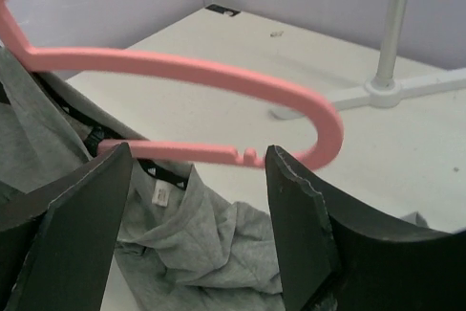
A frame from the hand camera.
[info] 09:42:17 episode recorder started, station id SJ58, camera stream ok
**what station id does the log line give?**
SJ58

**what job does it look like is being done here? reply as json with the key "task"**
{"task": "putting a garment on a hanger"}

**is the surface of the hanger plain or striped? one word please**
plain

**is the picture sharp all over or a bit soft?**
a bit soft and blurry

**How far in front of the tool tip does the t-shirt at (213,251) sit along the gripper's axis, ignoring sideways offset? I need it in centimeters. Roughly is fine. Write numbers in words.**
Four centimetres.

